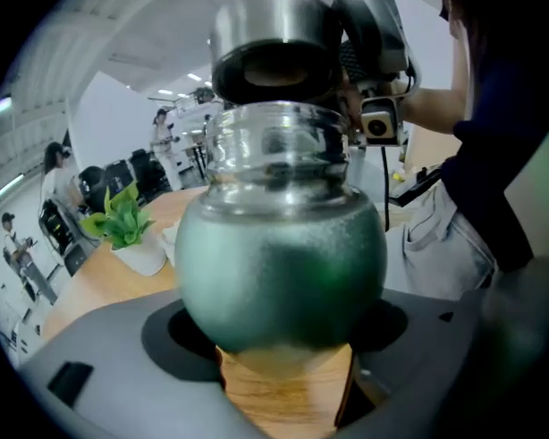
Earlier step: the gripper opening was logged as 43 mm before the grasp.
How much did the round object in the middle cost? I can't tell its price from the photo.
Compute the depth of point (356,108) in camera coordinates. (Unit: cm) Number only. 9.8
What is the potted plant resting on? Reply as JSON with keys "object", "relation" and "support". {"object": "potted plant", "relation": "on", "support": "wooden table"}
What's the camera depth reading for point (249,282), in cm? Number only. 6.4
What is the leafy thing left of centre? It is a small green plant in a white pot.
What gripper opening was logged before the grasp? 43 mm
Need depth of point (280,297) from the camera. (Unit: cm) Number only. 6.3
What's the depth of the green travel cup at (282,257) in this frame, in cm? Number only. 6.6
